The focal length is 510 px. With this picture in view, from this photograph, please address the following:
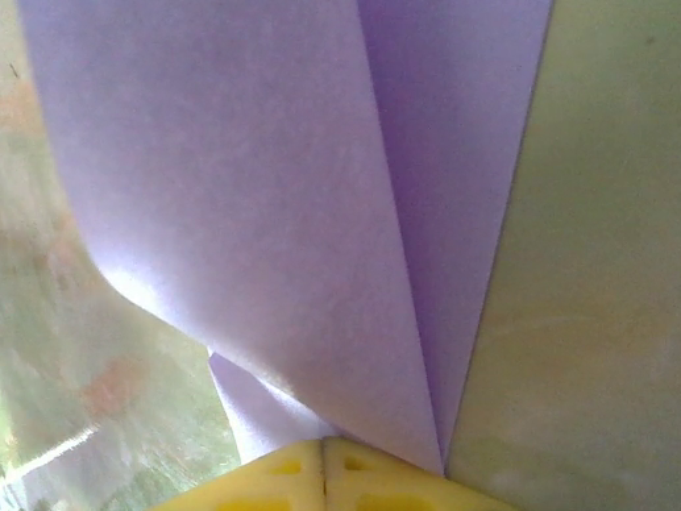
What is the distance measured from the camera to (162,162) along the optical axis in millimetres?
84

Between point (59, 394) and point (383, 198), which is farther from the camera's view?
point (59, 394)

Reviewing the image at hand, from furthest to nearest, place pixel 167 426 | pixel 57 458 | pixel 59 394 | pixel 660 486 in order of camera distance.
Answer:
pixel 57 458
pixel 59 394
pixel 167 426
pixel 660 486

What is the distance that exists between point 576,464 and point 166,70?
0.255 feet

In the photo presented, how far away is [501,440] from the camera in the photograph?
0.069 metres

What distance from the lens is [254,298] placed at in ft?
0.276

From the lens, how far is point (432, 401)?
74 mm

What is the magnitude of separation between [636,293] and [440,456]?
3.8cm

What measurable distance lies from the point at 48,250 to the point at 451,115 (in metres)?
0.148

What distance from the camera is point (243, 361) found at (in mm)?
93

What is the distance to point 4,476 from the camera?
39.4cm

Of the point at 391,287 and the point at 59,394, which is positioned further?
the point at 59,394

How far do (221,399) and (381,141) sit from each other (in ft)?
0.237

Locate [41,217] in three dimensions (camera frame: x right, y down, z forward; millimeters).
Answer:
(-94, -12, 156)

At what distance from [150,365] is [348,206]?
91 millimetres

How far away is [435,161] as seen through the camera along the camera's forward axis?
62 mm

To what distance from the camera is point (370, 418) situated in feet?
0.264

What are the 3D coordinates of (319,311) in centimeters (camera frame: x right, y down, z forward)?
(-0.3, 0.9, 7.8)

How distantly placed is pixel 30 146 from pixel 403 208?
12.7cm

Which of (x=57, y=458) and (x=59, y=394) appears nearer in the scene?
(x=59, y=394)

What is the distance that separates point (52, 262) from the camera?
0.162 m

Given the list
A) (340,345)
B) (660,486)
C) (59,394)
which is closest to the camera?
(660,486)

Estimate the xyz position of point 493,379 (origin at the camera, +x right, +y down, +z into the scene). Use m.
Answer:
(0.020, 0.016, 0.067)
